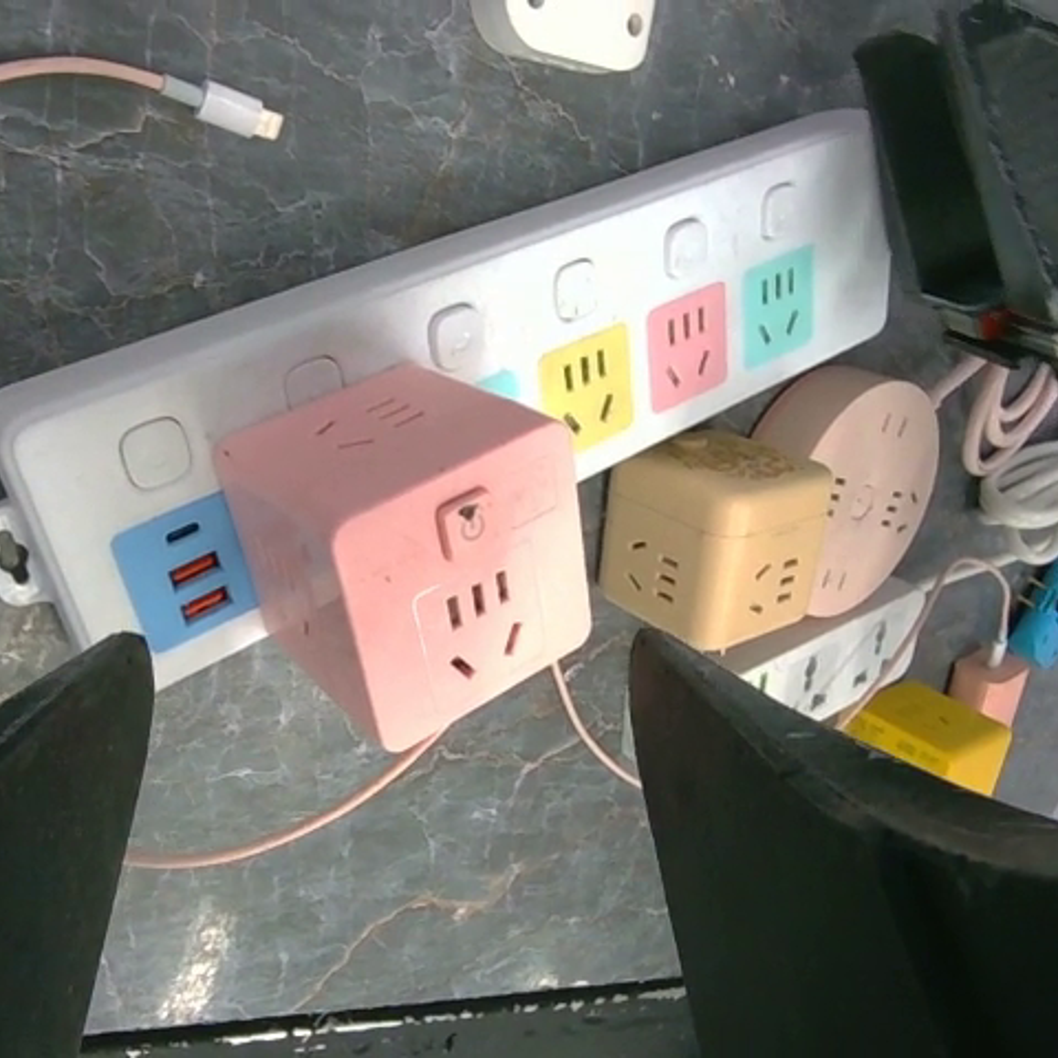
width check, the pink cube-shaped plastic plug adapter vs 50 millimetres: is it wider
yes
So how far is the pink cube-shaped plastic plug adapter at (400, 490) from the white power strip at (691, 281), in mm?
151 millimetres
How far is the white power strip at (691, 281) from where the picture was taken, in mm?
286 millimetres
Give me the range from the camera to the pink cube-shaped plastic plug adapter. Measure in mm.
184 millimetres
